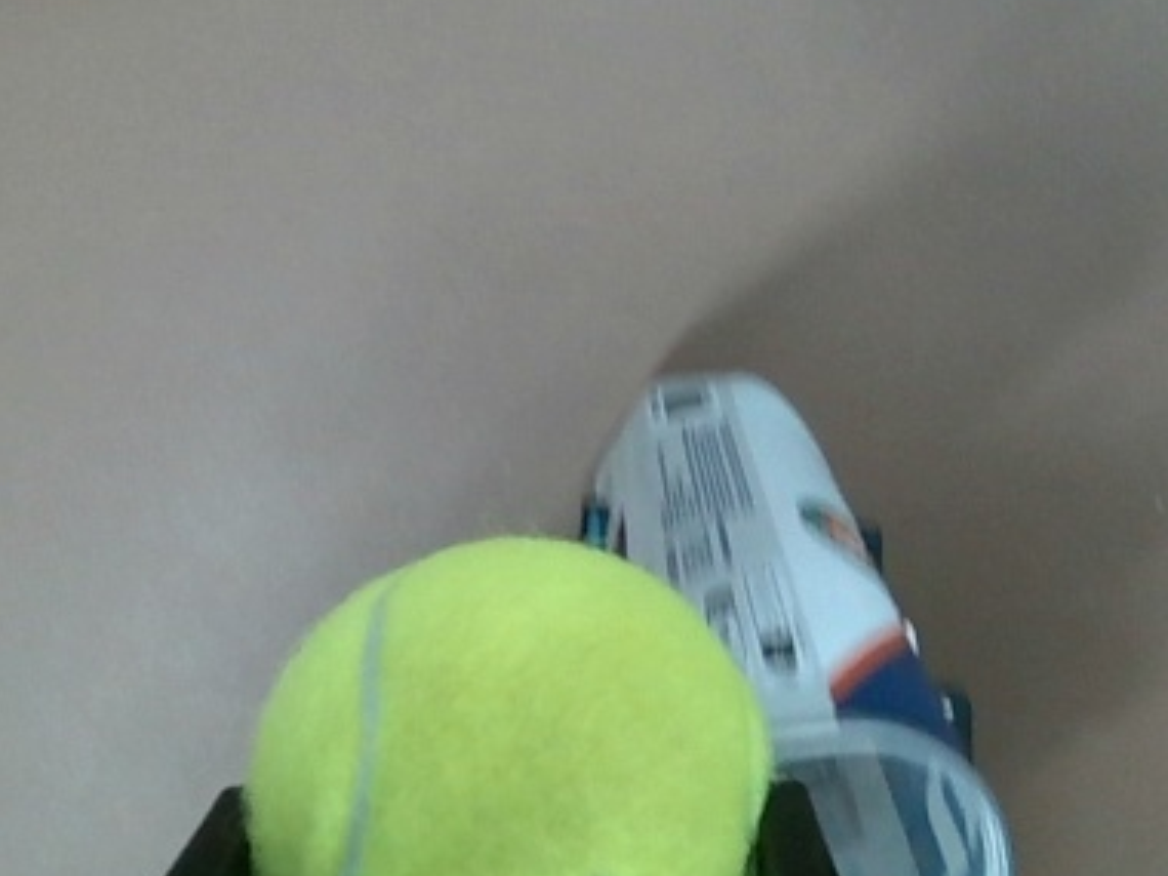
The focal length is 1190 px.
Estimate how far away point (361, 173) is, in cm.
39.3
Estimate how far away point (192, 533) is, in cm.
43.6
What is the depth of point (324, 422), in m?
0.42
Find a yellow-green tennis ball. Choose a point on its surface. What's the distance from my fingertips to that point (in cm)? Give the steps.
Where the fingertips would meet: pixel (512, 831), depth ≈ 16.4 cm
Yellow-green tennis ball: pixel (511, 763), depth ≈ 12.3 cm
Ahead = object depth − fingertip depth = 12.3 − 16.4 = -4.1 cm
Right of the fingertips ≈ 0.3 cm
Down from the fingertips ≈ -2.2 cm
Distance = √(ahead² + right² + down²) = √((-4.1)² + 0.3² + (-2.2)²) = 4.7 cm
